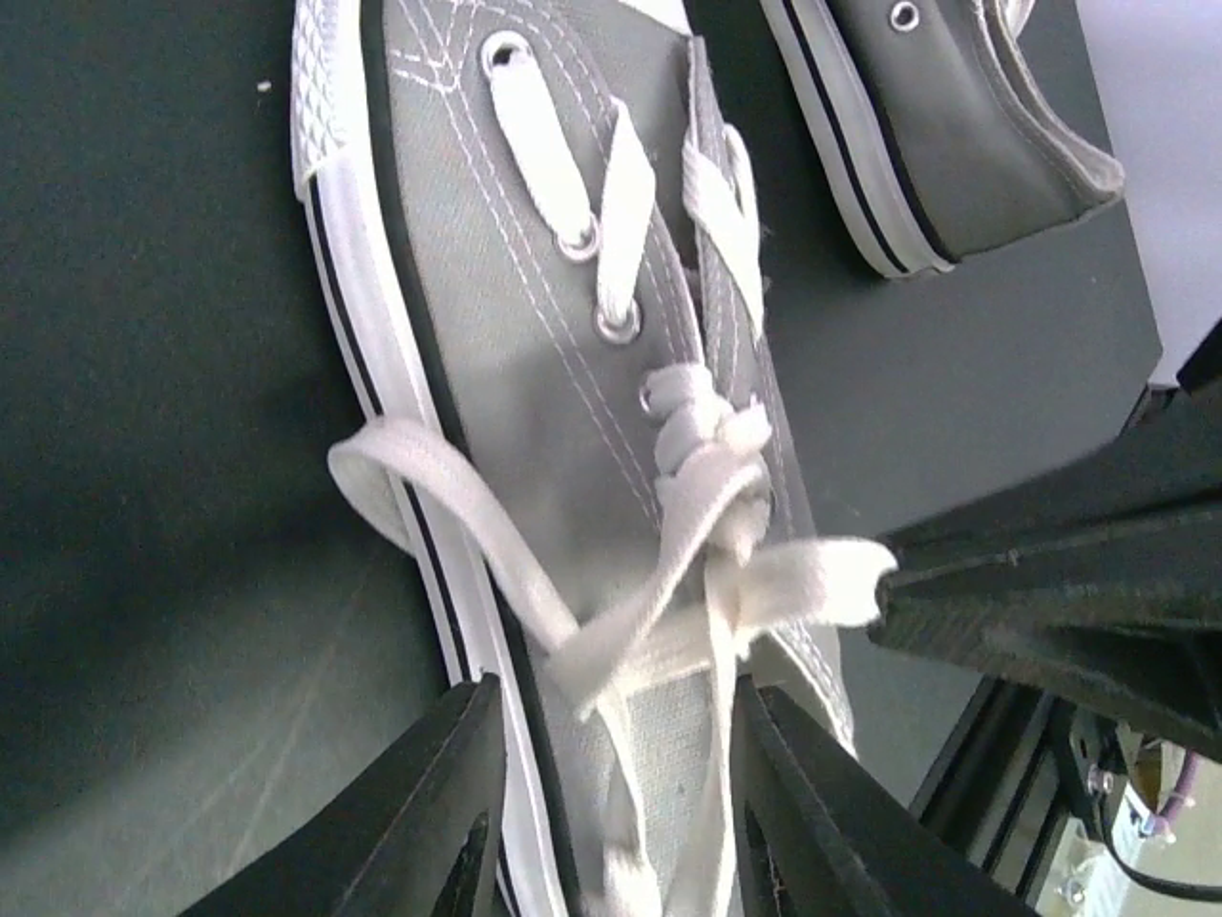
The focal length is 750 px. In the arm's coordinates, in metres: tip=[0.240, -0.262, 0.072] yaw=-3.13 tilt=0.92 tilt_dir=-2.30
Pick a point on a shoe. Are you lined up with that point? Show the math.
Shoe: at (524, 176)
Where the gripper would land if lowered straight down: (391, 680)
Offset right in the picture ~ 0.000 m
Offset up in the picture ~ 0.089 m
Picture right, in the arm's axes = (cos(yaw), sin(yaw)) = (cos(-3.13), sin(-3.13)) = (-1.000, -0.012)
Picture up, in the arm's axes = (-sin(yaw), cos(yaw)) = (0.012, -1.000)
Move = offset right * picture right + offset up * picture up = 0.000 * (-1.000, -0.012) + 0.089 * (0.012, -1.000) = (0.001, -0.089) m
New position = tip + move = (0.240, -0.262) + (0.001, -0.089) = (0.241, -0.351) m
Distance to move = sqrt(0.001**2 + (-0.089)**2) = 0.089 m
Lined up (within 0.02 m)? 0.089 >= 0.02, so no
